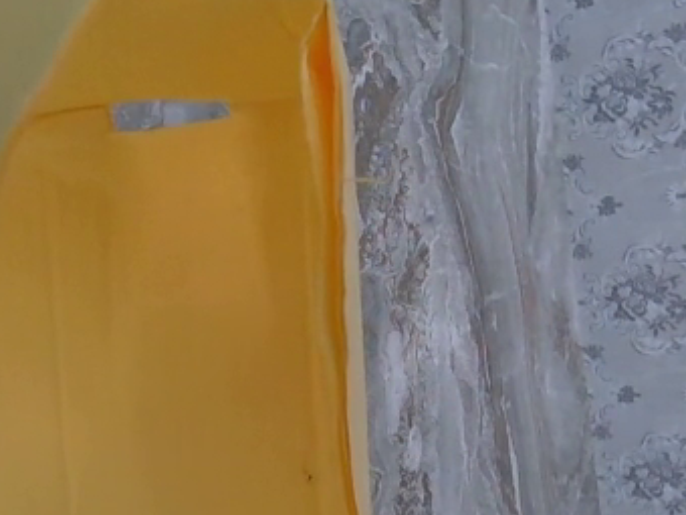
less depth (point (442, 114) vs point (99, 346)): Point (99, 346)
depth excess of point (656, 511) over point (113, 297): 0.331 metres
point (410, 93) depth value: 0.319 metres
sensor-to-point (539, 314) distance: 0.408 metres
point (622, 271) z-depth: 0.462 metres
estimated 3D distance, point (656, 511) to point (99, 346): 0.433 metres
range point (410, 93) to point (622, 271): 0.211 metres
